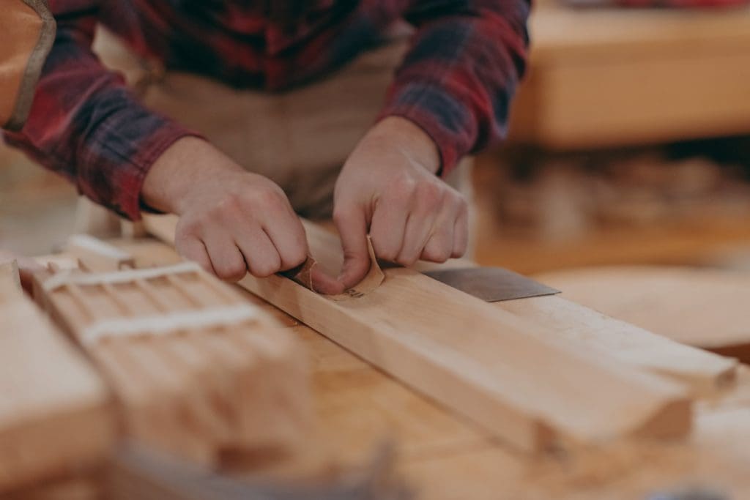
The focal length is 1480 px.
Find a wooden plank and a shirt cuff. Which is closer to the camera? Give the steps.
Wooden plank: at (479, 358), depth ≈ 120.1 cm
Shirt cuff: at (143, 167), depth ≈ 148.6 cm
Comparison: 120.1 < 148.6
Answer: wooden plank
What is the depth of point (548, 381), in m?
1.145
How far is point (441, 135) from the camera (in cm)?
154.8
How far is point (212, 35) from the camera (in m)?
1.693
